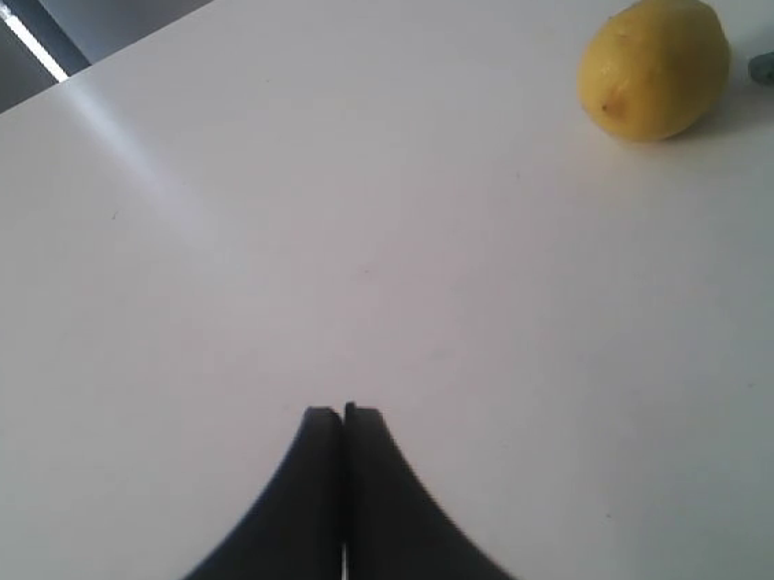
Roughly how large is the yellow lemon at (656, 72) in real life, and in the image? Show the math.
Physical span ≈ 5.6 cm
Edges: (619, 12), (690, 126)
Apparent span = √((690 − 619)² + (126 − 12)²) = 134 px
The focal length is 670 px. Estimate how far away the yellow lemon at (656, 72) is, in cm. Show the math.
Distance from the camera = focal length × physical span / apparent span = 670 × 5.6 / 134 = 28.0 cm
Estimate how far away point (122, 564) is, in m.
0.279
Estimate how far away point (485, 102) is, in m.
0.379
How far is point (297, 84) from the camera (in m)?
0.499
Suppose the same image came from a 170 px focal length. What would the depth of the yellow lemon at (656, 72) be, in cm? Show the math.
Distance from the camera = focal length × physical span / apparent span = 170 × 5.6 / 134 = 7.1 cm
